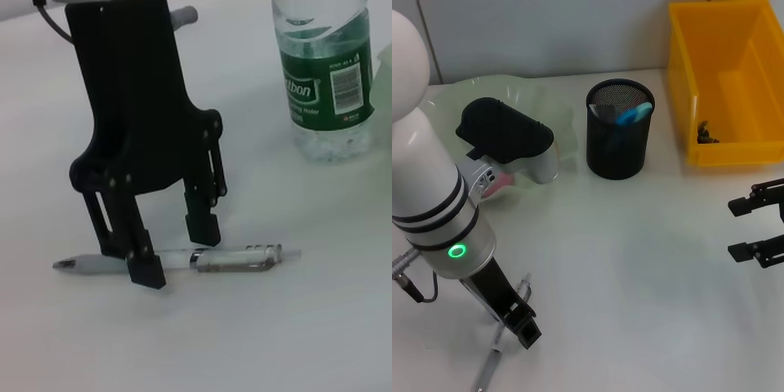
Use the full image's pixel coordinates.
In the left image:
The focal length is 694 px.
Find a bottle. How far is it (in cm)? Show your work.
Pixel: (320, 47)
Endpoints: (277, 39), (369, 30)
Size in the image = sqrt((369 - 277)**2 + (39 - 30)**2) = 92 px
Real size ~ 5.8 cm
Distance = focal length * real size / size in the image = 694 * 5.8 / 92 = 43.8 cm
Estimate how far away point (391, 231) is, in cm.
41.2
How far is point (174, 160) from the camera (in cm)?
35.8
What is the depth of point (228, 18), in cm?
70.9
